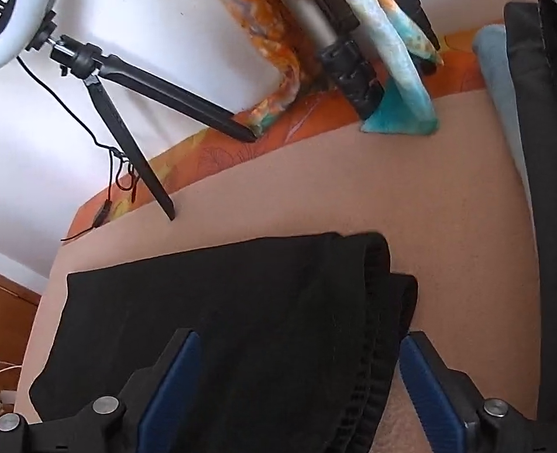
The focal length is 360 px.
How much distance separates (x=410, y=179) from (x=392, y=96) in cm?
5.9

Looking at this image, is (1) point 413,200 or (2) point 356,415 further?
(1) point 413,200

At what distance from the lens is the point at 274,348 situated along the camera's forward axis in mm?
187

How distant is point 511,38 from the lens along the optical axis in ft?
0.43

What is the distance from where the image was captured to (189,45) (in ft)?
1.01

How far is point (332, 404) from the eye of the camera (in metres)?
0.14

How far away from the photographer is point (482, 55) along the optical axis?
0.581 feet

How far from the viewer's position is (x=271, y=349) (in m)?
0.19

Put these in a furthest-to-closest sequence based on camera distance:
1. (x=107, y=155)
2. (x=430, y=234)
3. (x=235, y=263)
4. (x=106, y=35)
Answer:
(x=107, y=155)
(x=106, y=35)
(x=235, y=263)
(x=430, y=234)

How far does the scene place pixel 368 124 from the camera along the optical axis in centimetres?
23.0

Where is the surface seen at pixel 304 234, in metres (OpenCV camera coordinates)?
(0.016, 0.005, 0.226)

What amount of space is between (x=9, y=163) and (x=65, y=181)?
147mm

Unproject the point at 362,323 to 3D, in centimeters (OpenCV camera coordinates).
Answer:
(3.7, 4.3, 15.3)

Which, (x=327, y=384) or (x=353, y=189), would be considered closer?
(x=327, y=384)

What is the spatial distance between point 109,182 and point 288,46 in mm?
442

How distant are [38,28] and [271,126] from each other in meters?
0.23

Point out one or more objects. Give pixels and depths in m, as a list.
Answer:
- ribbed waistband (370, 395): 0.136 m
- tripod (81, 58): 0.245 m

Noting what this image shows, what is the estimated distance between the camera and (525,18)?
0.395ft
